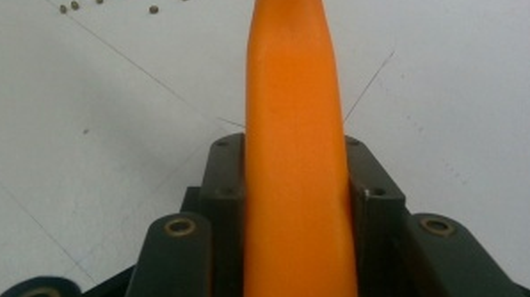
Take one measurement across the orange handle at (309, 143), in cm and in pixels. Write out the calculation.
Real size ≈ 2.2 cm
Endpoints: (246, 146), (344, 142)
Size in pixels = √((344 − 246)² + (146 − 142)²) = 98 px
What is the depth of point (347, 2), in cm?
26.1
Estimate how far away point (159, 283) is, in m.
0.056
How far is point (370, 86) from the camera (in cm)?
22.3
